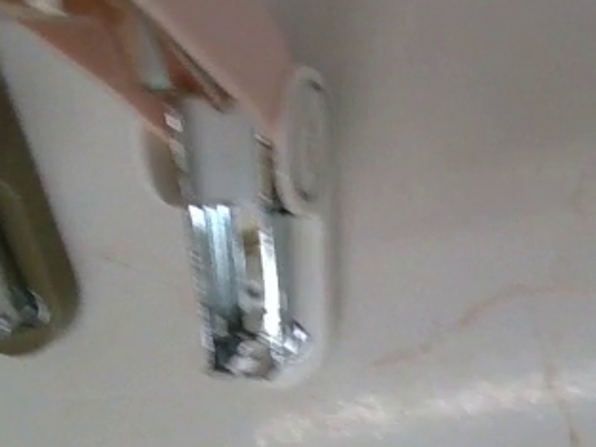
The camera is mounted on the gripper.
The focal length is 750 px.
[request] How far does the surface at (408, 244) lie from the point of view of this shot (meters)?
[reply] 0.147
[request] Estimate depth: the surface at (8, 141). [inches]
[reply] 6.4
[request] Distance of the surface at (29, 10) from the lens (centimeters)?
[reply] 9.0
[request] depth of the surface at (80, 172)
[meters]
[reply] 0.165
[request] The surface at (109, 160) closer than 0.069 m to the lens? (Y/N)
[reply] N
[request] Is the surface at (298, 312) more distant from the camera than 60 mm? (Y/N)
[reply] Y
